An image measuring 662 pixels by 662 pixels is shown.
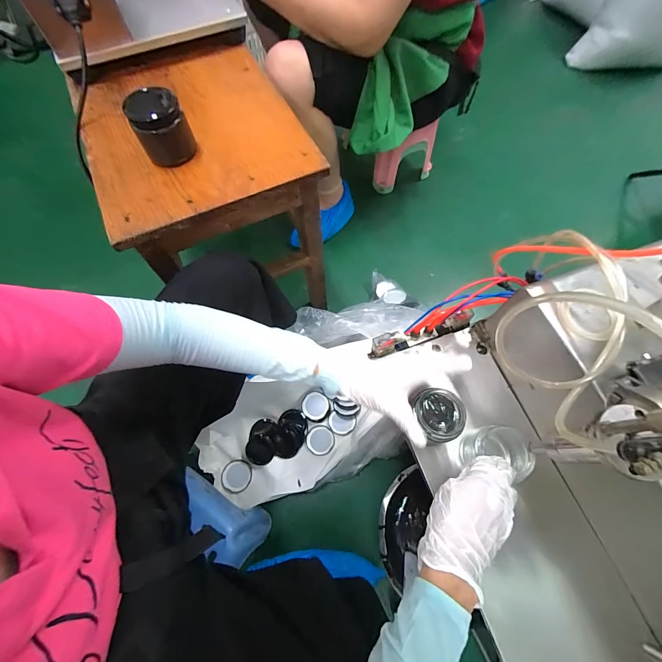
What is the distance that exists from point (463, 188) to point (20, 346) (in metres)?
1.249

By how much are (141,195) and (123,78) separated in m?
0.274

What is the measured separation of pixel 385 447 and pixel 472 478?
1.272 feet

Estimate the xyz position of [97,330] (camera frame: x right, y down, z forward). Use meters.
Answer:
(-0.185, -0.001, 0.249)

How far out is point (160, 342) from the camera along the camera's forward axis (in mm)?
317

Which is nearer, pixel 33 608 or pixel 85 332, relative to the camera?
pixel 33 608

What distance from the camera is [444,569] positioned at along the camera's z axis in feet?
0.874

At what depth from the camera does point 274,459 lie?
2.318 feet

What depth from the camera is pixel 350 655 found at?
0.310m

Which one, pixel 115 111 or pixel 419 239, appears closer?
pixel 115 111

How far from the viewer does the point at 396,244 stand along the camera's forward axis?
946mm

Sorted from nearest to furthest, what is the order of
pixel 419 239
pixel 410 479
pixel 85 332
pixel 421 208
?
pixel 85 332 < pixel 410 479 < pixel 419 239 < pixel 421 208

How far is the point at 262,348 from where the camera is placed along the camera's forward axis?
0.353 metres

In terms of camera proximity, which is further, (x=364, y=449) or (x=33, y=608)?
(x=364, y=449)

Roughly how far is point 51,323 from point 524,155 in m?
1.417

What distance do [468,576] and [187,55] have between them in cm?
80.8

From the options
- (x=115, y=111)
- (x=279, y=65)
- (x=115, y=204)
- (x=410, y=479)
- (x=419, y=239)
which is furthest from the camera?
(x=419, y=239)

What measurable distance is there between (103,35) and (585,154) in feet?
4.748

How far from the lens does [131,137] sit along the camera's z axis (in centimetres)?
45.7

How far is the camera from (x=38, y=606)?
0.183 meters

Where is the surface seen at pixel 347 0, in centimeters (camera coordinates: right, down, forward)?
(2.8, -56.5, 53.9)

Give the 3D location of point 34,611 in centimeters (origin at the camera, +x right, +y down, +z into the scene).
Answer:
(-17.0, 16.1, 18.0)

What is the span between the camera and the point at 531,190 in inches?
43.98
